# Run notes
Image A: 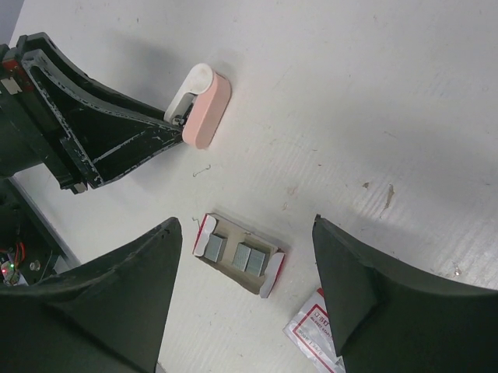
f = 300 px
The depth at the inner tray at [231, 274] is 24.4 centimetres.
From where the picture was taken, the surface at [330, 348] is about 19.1 centimetres away.
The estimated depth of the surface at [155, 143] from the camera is 25.7 centimetres.
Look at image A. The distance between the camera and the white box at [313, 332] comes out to 19.7 centimetres.
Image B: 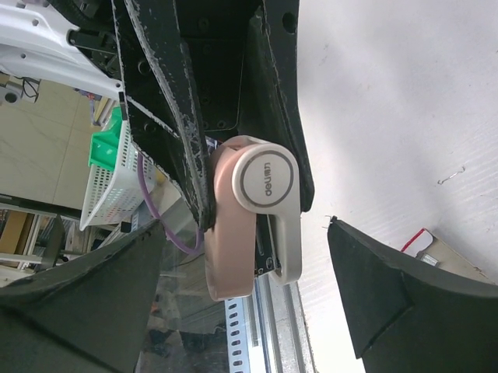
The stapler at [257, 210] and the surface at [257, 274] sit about 3.3 centimetres from each other.
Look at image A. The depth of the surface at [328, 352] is 19.1 centimetres.
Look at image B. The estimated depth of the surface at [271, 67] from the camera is 12.5 centimetres.
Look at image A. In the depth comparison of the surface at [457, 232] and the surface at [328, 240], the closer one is the surface at [328, 240].
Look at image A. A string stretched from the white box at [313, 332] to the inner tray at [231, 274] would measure 7.8 centimetres.
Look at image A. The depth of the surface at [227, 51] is 26.9 centimetres.
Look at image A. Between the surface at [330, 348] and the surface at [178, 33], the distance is 30.7 centimetres.
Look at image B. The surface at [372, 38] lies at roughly 32.3 centimetres from the camera.
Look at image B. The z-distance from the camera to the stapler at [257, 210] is 10.9 centimetres.
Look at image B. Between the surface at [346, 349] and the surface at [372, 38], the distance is 31.0 centimetres.
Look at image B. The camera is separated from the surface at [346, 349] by 25.3 centimetres.
